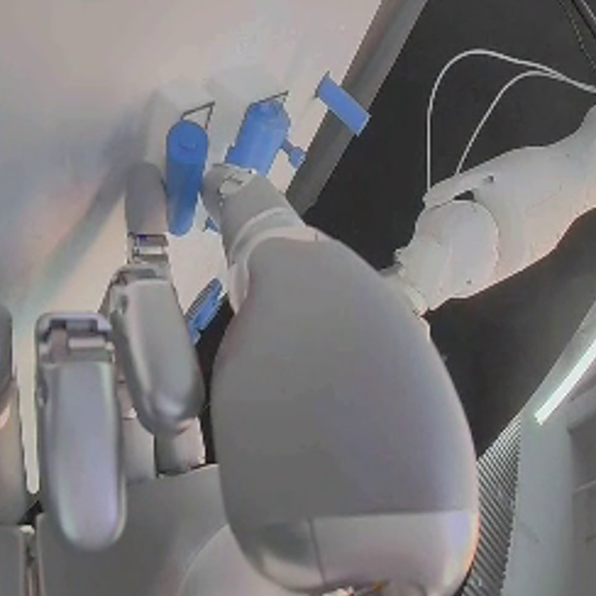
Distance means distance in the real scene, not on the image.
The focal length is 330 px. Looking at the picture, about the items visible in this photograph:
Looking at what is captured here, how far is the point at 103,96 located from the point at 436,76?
72.6 cm

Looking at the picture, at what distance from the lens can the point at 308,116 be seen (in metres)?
0.269

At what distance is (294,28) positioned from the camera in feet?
0.512

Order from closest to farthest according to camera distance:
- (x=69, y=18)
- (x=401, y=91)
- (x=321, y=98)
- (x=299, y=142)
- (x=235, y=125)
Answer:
(x=69, y=18) < (x=235, y=125) < (x=321, y=98) < (x=299, y=142) < (x=401, y=91)

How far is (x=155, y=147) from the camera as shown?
11.4 centimetres

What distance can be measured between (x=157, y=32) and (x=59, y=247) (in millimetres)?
69

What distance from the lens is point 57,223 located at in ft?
0.290

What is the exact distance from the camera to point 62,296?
0.374 feet

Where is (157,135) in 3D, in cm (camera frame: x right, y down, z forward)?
(-5.1, -5.0, 11.1)

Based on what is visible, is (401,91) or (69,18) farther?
(401,91)

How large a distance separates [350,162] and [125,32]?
0.748 metres

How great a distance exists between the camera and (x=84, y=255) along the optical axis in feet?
0.370

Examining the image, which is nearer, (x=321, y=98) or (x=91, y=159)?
(x=91, y=159)

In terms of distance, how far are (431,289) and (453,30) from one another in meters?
0.497

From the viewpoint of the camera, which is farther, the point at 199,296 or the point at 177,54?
the point at 199,296

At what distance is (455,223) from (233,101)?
0.313 meters

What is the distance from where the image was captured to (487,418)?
1052mm

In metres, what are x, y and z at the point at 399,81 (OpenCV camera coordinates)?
(0.234, -0.360, 0.653)

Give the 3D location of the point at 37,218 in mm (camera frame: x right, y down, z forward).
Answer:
(-78, -19, 79)

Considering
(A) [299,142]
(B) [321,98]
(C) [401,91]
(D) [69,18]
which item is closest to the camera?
(D) [69,18]

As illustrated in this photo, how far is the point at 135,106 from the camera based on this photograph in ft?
0.299

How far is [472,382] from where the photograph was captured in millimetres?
1027
